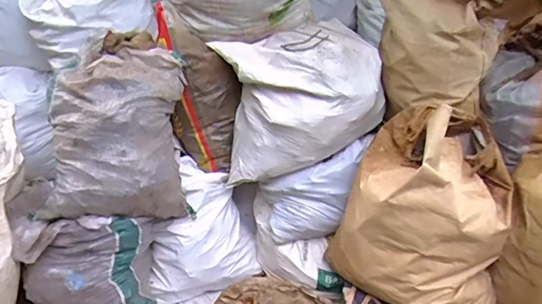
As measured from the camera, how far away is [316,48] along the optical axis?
3.161 ft

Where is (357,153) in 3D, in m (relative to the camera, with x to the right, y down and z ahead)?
(0.210, 0.005, 1.054)

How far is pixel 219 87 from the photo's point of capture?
3.482ft

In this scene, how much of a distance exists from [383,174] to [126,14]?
2.275 feet

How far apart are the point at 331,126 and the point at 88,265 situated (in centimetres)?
62.6

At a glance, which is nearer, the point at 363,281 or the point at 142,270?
the point at 363,281

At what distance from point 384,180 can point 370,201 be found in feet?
0.194

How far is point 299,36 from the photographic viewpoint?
1040 millimetres

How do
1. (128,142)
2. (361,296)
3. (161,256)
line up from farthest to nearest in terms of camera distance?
1. (161,256)
2. (361,296)
3. (128,142)

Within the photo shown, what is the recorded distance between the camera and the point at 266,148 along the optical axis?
1.017 metres

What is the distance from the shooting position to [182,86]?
99.3 centimetres

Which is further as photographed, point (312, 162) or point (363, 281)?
point (312, 162)

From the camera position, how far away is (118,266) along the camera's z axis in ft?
3.248

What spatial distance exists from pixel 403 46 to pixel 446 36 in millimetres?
89

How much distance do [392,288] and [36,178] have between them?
96.5 centimetres

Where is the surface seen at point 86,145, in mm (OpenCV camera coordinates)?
(-377, -13, 884)

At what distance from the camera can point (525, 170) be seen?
0.866 metres

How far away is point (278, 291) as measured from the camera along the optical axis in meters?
1.043

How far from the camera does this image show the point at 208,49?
1.060 m

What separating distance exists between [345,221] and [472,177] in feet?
0.909

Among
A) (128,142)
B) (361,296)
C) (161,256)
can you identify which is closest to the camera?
(128,142)

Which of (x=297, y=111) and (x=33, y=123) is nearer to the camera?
(x=297, y=111)

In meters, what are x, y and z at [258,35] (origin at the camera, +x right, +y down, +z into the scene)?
(-0.032, -0.293, 1.088)
